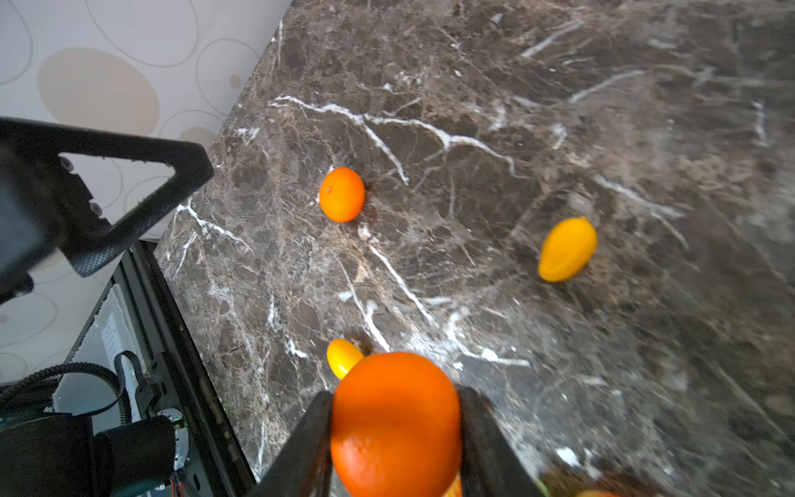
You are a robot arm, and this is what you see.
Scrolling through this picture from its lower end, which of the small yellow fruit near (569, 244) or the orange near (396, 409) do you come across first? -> the orange
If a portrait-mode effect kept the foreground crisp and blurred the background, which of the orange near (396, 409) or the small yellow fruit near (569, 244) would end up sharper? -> the orange
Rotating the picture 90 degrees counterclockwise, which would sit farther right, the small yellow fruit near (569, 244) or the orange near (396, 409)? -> the orange
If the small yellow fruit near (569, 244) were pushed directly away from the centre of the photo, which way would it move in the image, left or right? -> right
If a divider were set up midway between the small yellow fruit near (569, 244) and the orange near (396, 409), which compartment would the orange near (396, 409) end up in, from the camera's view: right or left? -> left
